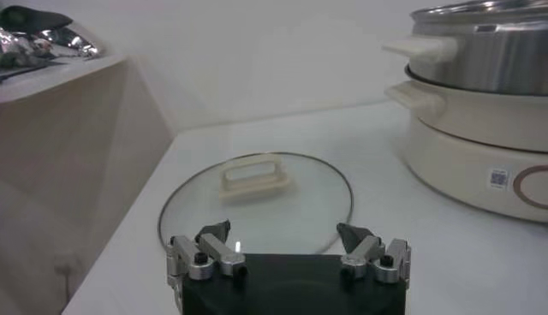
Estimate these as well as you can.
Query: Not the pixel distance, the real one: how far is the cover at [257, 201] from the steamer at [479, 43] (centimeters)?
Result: 31.9 centimeters
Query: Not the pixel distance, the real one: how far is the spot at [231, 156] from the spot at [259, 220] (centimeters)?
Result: 21.1 centimeters
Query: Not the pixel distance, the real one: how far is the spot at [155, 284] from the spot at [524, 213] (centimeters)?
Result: 41.2 centimeters
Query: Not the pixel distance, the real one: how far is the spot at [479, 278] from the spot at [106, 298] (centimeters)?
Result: 38.3 centimeters
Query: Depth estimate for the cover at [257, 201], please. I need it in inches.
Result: 16.3 inches
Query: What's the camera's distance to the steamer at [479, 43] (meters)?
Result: 0.268 meters
